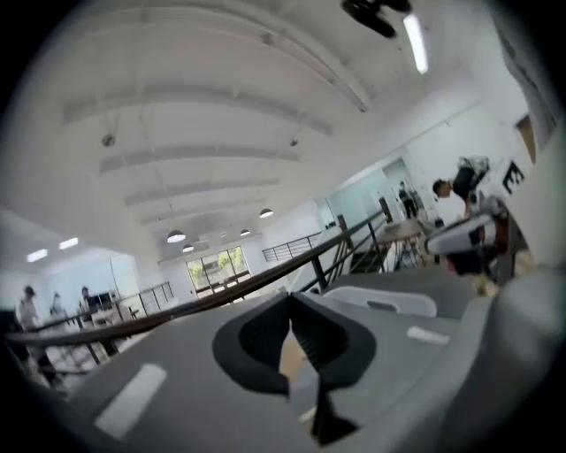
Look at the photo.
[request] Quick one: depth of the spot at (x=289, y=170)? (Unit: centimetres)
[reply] It's 535.5cm away.
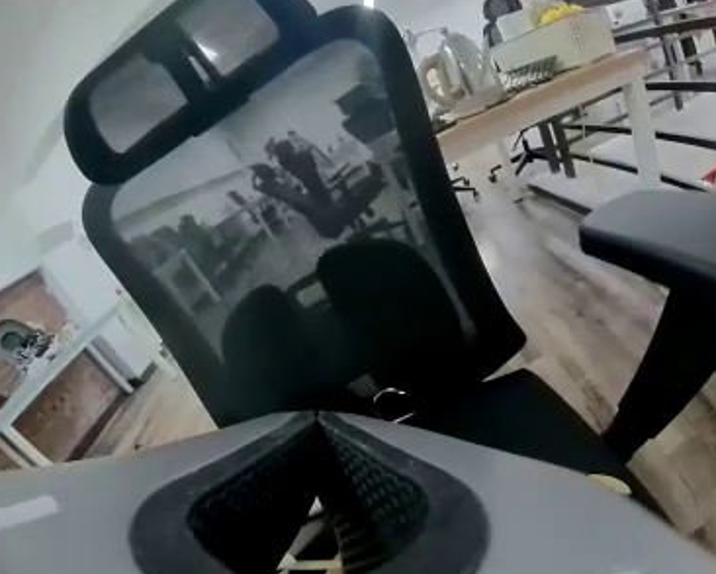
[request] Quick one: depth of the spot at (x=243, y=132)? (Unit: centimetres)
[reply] It's 33.4cm away.
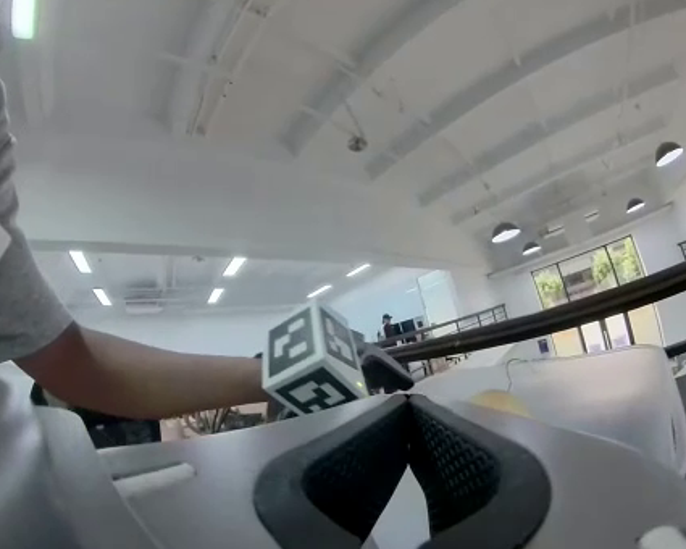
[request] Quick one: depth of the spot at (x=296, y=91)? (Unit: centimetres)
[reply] It's 243.8cm away.
